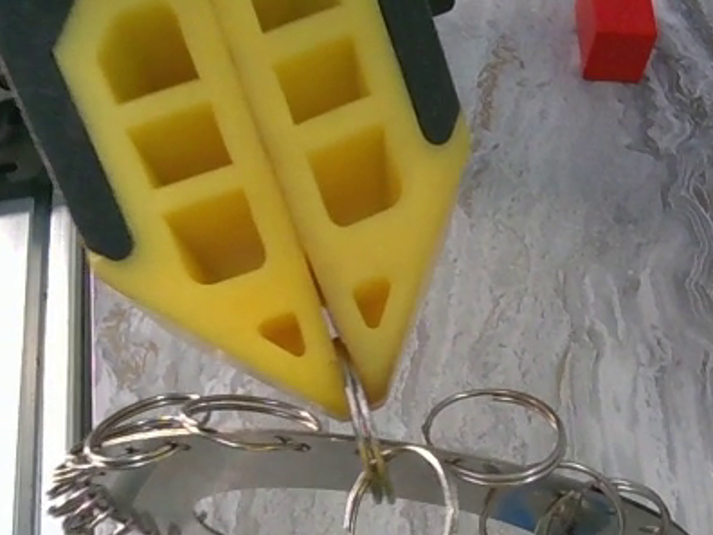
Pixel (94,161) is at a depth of 8.8cm.
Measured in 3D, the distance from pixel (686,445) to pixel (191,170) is 22.7cm.
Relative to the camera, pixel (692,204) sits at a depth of 31.6cm.
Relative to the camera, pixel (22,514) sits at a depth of 24.5cm.
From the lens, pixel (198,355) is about 27.9cm away.
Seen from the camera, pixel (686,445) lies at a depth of 25.2cm.
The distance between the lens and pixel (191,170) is 9.6cm.
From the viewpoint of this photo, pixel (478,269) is 29.9cm away.
